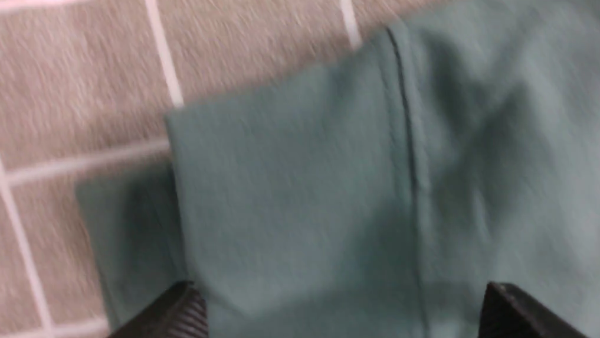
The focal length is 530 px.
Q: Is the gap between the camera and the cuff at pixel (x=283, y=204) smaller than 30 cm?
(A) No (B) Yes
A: B
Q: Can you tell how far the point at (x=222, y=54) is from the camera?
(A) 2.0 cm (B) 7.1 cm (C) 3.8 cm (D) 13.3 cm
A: D
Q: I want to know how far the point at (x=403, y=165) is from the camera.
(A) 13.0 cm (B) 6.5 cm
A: A
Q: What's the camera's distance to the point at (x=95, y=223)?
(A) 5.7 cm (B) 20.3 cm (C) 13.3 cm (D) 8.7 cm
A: C
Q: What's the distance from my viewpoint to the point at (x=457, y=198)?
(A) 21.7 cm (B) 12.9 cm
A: B
